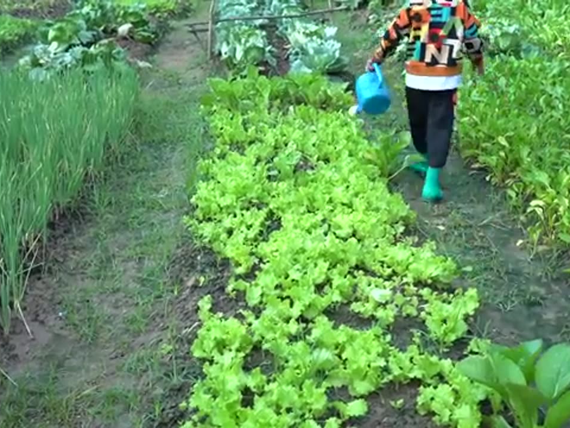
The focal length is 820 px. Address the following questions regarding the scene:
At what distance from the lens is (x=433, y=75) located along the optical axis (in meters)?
4.52

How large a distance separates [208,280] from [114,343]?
0.52 meters

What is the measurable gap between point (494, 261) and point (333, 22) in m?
7.28

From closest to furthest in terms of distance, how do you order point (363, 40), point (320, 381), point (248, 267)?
point (320, 381), point (248, 267), point (363, 40)

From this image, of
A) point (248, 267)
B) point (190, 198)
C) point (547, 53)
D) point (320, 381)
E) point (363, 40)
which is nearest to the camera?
point (320, 381)

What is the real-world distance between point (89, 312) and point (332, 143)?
2.13m

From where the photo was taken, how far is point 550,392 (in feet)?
8.13

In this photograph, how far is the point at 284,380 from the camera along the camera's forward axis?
2.79m

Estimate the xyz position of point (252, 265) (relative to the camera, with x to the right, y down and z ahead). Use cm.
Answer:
(-15, 24, 375)

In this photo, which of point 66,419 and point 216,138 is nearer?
point 66,419

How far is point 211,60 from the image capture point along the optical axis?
849 cm

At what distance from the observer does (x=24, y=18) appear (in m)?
12.0

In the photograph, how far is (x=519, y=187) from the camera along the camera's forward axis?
4.48m

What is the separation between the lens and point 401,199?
14.1ft

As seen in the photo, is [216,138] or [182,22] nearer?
[216,138]

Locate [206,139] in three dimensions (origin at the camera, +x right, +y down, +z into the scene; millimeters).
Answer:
(-564, -530, 5836)

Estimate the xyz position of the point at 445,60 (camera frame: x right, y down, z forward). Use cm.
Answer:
(87, -83, 449)

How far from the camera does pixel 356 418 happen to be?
2.72m

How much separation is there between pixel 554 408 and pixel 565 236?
61.5 inches

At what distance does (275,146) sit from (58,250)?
5.49 feet

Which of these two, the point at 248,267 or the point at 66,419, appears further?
the point at 248,267

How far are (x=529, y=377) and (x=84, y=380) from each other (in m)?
1.65

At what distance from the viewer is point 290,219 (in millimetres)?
4011
